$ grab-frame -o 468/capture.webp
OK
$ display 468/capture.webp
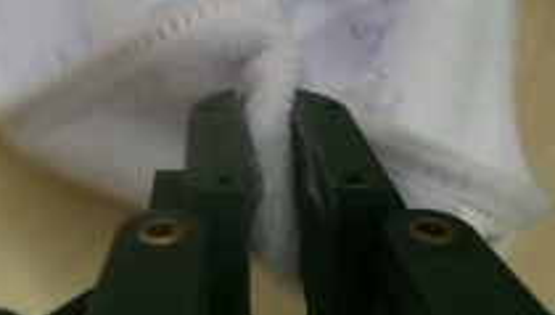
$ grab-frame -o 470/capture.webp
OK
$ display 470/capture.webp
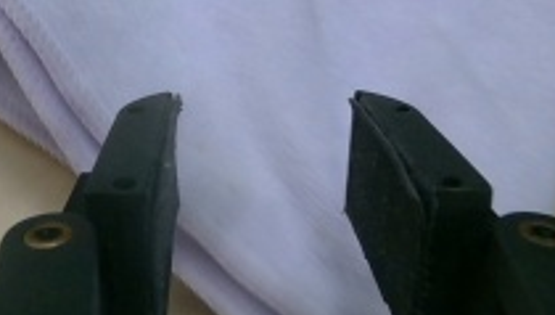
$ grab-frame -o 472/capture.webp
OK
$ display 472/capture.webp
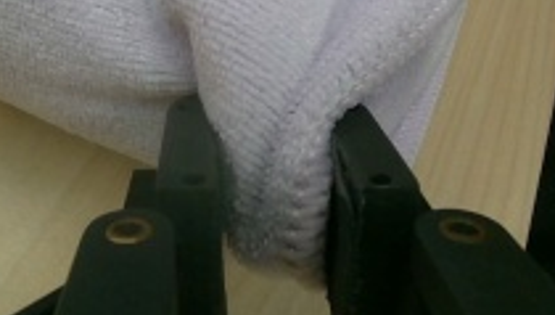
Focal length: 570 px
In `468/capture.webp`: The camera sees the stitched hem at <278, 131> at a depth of 10.2 centimetres.
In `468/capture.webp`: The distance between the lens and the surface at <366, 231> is 7.7 centimetres.
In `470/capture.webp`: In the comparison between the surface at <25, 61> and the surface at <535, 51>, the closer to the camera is the surface at <25, 61>.
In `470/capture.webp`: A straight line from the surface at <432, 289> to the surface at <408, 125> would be 2.6 centimetres long.
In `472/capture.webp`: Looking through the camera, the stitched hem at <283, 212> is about 9.1 centimetres away.
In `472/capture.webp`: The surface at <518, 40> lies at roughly 19.7 centimetres from the camera.
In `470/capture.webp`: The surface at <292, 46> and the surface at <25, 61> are 8.7 centimetres apart.
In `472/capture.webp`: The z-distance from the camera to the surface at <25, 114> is 12.2 centimetres.
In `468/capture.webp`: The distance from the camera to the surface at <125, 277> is 6.1 centimetres.
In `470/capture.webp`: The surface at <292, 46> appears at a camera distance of 18.5 centimetres.
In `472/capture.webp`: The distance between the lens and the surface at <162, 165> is 8.1 centimetres.
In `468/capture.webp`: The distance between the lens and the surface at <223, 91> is 11.0 centimetres.
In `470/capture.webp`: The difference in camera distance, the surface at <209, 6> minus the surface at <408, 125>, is 8.5 centimetres.
